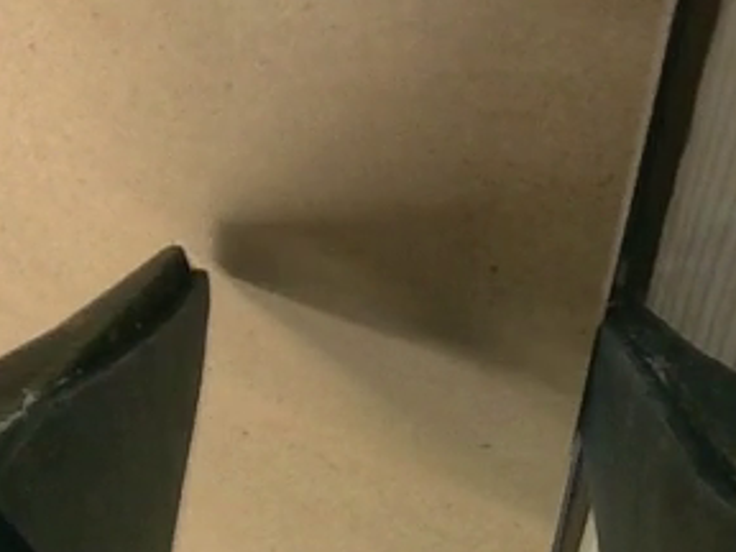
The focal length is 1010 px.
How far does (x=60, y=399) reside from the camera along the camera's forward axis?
97 mm

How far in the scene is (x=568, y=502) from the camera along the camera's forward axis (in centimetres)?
16.2

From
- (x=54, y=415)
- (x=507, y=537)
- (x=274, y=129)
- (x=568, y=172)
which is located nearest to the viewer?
(x=54, y=415)

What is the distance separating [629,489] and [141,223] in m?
0.103

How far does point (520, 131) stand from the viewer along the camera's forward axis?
0.123 meters

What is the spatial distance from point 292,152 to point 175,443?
4.4 cm

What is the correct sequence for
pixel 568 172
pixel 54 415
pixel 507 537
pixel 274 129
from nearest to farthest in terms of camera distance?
1. pixel 54 415
2. pixel 568 172
3. pixel 274 129
4. pixel 507 537

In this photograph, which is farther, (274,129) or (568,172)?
(274,129)

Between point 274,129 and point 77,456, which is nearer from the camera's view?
point 77,456

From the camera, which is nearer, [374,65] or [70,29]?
[374,65]

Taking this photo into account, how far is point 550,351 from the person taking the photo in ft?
0.467

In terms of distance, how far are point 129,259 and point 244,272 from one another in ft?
0.093

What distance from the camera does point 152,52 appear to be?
0.490 ft

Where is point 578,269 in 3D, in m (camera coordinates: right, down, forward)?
(0.028, -0.001, 0.131)

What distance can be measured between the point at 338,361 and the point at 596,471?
0.059 metres

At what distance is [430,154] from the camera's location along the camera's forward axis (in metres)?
0.133

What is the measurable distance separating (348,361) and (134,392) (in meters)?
0.060

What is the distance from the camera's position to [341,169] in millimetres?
143

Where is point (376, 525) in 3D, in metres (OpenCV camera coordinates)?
(0.002, 0.047, 0.198)

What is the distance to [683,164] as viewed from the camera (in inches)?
4.67

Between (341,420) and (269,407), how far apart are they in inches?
0.63

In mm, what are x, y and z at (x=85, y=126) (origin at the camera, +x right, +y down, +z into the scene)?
(-47, -25, 169)

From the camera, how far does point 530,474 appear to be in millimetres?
162
